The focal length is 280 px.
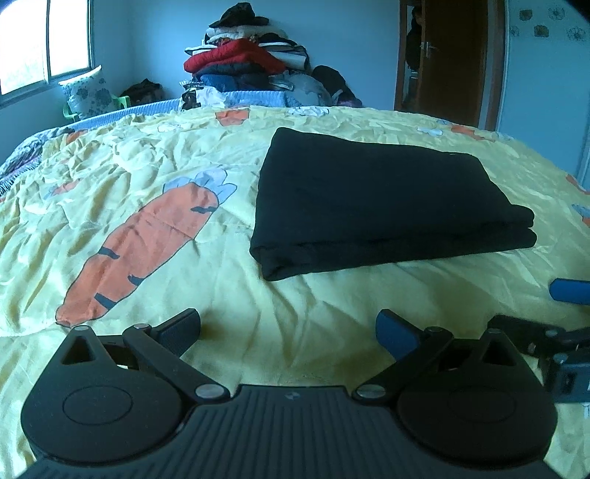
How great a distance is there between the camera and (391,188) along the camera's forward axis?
0.783ft

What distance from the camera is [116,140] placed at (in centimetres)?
47.4

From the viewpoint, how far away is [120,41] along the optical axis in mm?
1715

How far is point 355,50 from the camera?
186.4 centimetres

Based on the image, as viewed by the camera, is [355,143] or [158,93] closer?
[355,143]

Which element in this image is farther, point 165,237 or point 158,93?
point 158,93

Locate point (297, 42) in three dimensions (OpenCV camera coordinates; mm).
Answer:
(32, -1756, 1875)

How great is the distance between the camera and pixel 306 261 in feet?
0.57

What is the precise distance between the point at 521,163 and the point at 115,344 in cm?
65.6

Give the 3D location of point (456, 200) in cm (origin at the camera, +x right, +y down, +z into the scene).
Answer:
(14.7, -4.3, 21.6)

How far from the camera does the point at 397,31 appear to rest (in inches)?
66.87

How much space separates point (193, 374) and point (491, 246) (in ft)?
0.77

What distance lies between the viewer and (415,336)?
3.92 inches

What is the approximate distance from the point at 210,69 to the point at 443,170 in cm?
181.5

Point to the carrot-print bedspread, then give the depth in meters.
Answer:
[147, 235], 0.216 meters

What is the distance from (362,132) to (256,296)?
39.1 centimetres

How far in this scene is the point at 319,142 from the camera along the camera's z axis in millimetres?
303
